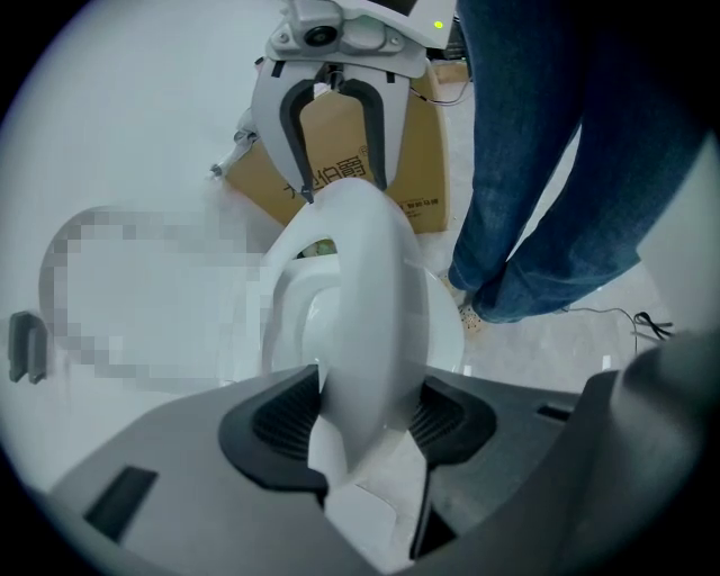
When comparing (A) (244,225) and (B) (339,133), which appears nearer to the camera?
(B) (339,133)

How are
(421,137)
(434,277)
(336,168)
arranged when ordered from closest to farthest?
(434,277) < (421,137) < (336,168)

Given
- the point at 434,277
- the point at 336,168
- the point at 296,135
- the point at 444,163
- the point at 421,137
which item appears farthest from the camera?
the point at 336,168

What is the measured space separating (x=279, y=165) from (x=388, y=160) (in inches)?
3.25

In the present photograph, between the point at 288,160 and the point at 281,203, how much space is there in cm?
68.8

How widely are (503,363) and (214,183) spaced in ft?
4.17

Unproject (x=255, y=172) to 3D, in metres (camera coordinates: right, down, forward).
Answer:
(-0.383, -0.429, 0.510)

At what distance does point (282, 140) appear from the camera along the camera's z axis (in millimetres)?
90

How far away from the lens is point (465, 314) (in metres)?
0.53

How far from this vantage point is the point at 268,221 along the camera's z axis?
2.470 feet

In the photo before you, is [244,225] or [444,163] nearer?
[444,163]

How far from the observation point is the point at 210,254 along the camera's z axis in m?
0.37

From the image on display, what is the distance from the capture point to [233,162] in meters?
0.46

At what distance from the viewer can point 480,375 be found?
46.2 centimetres

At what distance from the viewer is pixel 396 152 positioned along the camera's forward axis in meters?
0.11

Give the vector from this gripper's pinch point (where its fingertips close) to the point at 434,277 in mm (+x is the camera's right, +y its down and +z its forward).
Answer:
(113, -68, 143)

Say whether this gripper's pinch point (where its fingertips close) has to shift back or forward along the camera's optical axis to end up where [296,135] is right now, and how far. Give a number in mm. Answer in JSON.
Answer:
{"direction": "back", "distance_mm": 19}

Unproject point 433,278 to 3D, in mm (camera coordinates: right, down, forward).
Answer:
(119, -13, 252)

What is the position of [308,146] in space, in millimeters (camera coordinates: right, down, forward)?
(-146, -417, 410)

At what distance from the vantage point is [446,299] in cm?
23.5

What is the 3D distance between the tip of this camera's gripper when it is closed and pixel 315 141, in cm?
56.8

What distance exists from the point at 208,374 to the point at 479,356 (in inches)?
32.15

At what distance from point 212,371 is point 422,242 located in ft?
2.85

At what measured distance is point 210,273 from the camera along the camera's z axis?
1.208 feet

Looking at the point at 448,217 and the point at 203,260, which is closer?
the point at 203,260

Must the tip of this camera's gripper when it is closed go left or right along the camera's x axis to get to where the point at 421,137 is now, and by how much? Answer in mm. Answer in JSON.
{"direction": "right", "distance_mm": 161}

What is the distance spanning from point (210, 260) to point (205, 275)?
0.04 meters
